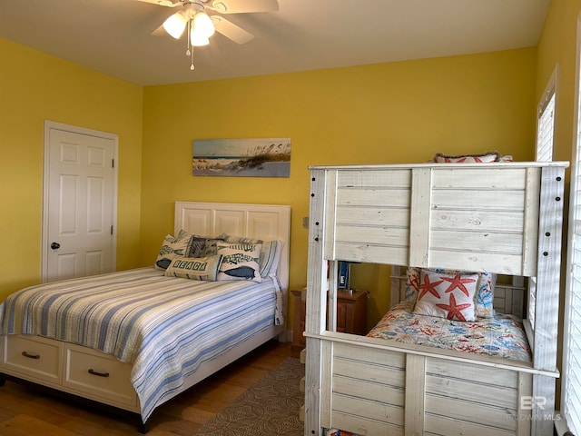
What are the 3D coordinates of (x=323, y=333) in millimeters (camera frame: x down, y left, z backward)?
(520, -149, -1945)

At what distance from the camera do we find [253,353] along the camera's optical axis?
3.97 m

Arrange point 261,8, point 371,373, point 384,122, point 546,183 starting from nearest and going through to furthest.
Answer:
point 546,183 → point 371,373 → point 261,8 → point 384,122

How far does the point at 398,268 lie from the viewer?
144 inches

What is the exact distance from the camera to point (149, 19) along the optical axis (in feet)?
10.0

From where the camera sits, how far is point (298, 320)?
3920mm

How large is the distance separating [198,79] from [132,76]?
0.69 m

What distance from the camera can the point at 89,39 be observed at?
3.49 metres

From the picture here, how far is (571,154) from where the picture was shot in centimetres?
183

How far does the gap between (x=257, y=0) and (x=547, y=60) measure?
1856mm

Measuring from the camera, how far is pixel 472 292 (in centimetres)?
302

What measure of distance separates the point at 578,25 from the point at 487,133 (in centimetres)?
183

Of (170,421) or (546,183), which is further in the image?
(170,421)

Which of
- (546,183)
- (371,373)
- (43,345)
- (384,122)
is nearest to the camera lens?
(546,183)

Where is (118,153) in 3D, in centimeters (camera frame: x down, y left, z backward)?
(-71, 187, -471)

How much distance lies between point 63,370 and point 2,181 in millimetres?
1781

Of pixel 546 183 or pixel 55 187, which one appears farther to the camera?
pixel 55 187

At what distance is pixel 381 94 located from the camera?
3.89 m

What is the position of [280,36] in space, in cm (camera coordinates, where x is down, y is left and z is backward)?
(-139, 8, -332)

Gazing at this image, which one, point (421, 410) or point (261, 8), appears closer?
point (421, 410)

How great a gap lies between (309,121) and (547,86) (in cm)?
210

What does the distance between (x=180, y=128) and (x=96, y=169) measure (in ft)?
3.23

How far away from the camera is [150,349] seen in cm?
249
